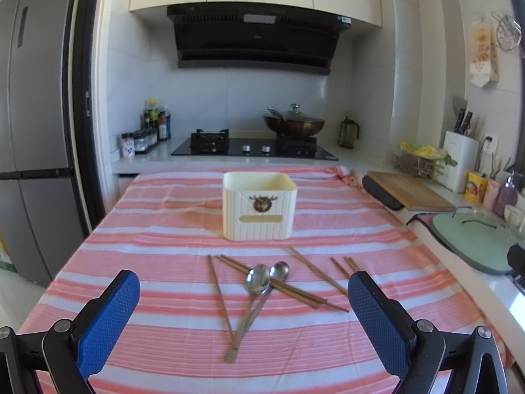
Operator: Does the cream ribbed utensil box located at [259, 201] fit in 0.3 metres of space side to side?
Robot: yes
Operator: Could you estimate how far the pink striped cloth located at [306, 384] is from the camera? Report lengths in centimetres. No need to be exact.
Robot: 24 centimetres
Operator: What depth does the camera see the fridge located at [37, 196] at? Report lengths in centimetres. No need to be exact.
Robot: 92 centimetres
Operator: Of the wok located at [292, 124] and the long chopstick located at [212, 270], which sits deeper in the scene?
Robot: the wok
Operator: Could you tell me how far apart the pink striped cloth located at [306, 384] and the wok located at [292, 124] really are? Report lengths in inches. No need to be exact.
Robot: 40 inches
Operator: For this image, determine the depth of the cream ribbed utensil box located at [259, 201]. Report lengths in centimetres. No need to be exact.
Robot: 52 centimetres
